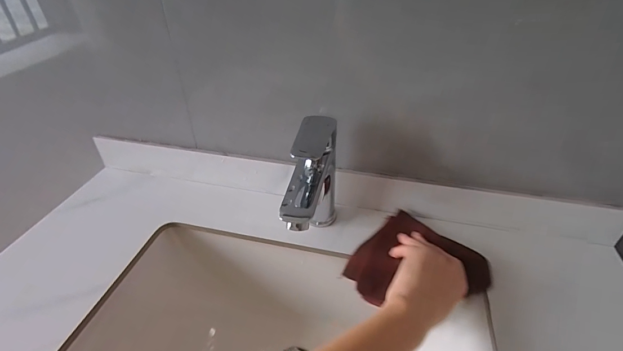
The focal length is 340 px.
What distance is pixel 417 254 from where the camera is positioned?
14.79 inches

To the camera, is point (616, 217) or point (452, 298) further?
point (616, 217)

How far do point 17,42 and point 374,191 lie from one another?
99.82 inches

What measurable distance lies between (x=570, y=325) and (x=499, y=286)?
0.08 meters

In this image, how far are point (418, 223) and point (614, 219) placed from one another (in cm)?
23.9

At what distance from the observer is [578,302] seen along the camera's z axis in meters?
0.40

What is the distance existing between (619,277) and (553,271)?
0.07 metres

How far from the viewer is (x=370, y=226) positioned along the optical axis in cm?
49.0

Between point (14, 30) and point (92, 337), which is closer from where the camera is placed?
point (92, 337)

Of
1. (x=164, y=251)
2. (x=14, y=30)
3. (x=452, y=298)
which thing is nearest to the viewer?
(x=452, y=298)

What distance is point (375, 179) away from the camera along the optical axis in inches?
20.32

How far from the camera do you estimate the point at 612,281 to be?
0.41 metres

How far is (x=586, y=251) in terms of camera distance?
17.32 inches

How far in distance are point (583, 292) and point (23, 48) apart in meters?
2.85

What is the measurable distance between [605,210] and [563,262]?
82 mm

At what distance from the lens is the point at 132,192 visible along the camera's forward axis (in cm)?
54.7

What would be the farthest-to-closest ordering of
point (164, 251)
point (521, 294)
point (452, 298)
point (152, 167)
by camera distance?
point (152, 167)
point (164, 251)
point (521, 294)
point (452, 298)

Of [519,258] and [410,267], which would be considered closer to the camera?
[410,267]

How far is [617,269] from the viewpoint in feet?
1.39

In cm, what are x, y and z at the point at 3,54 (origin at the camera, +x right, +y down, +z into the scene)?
(-179.4, -70.4, 198.6)

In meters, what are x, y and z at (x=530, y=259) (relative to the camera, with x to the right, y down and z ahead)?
(0.281, 0.108, 0.438)

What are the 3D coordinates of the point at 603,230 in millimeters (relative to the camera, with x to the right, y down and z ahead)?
(375, 71, 438)

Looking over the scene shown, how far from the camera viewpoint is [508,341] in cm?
36.0
